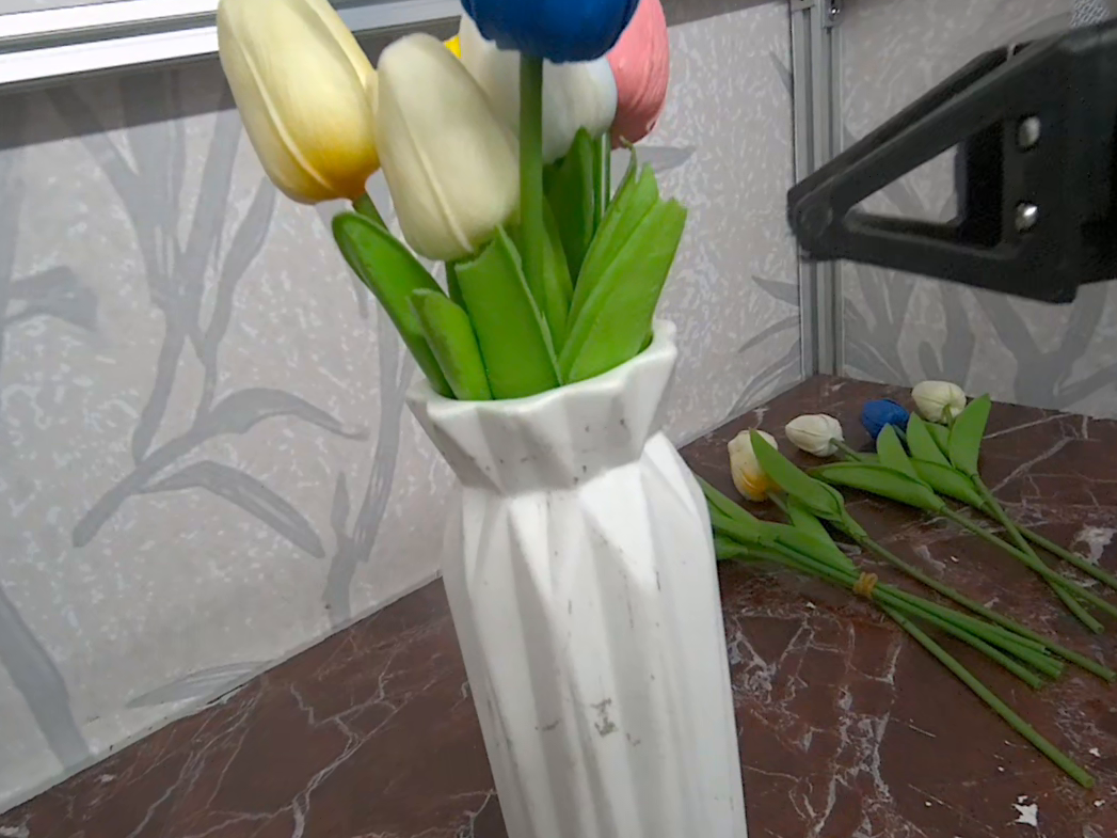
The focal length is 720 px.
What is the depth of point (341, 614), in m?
0.604
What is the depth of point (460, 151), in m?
0.152
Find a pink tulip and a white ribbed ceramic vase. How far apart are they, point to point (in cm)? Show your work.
Pink tulip: at (651, 91), depth ≈ 18.6 cm
White ribbed ceramic vase: at (579, 575), depth ≈ 18.4 cm
Gap across the image ≈ 11.9 cm
Depth gap = 18.6 - 18.4 = 0.2 cm
Total distance = √(gap across the image² + depth gap²) = √(11.9² + 0.2²) = 11.9 cm
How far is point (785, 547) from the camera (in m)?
0.496
